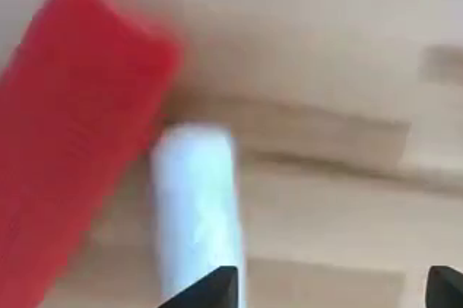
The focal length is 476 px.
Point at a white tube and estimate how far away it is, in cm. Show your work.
Pixel: (195, 228)
Opposite edges: (157, 242), (241, 235)
Apparent size = √((241 - 157)² + (242 - 235)²) = 84 px
Physical size ≈ 2.9 cm
Depth = focal length × physical size / apparent size = 476 × 2.9 / 84 = 16.4 cm
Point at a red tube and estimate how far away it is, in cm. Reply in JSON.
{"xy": [38, 155], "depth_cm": 13.2}
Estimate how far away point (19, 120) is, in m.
0.127
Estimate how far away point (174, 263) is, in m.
0.163
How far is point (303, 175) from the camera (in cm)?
18.3
